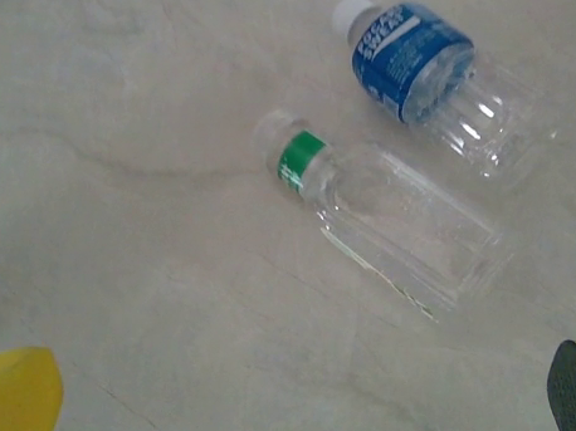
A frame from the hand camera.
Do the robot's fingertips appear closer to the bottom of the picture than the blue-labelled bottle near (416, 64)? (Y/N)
Y
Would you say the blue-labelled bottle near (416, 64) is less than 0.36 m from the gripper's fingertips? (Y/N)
Y
